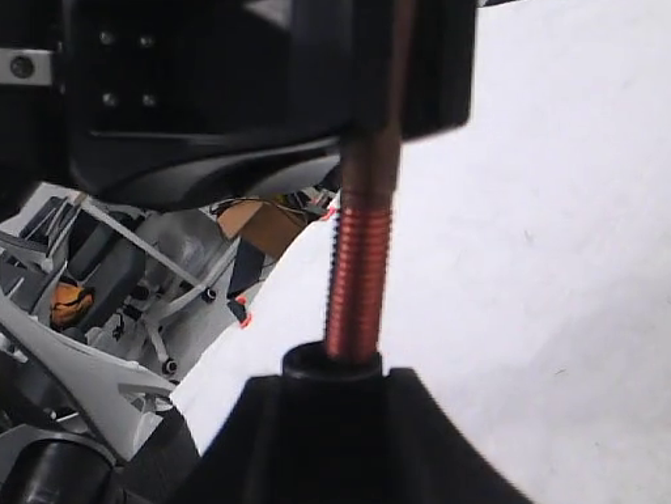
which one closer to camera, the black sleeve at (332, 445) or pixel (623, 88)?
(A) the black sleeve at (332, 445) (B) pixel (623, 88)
(A)
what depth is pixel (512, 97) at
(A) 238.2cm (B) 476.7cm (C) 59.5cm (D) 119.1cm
(C)
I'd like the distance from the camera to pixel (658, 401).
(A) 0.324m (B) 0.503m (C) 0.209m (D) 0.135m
(A)
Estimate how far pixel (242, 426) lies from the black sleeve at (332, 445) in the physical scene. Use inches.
0.6in
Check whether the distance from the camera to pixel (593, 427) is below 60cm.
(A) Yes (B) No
(A)
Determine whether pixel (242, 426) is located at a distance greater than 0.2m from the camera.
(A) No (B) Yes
(A)
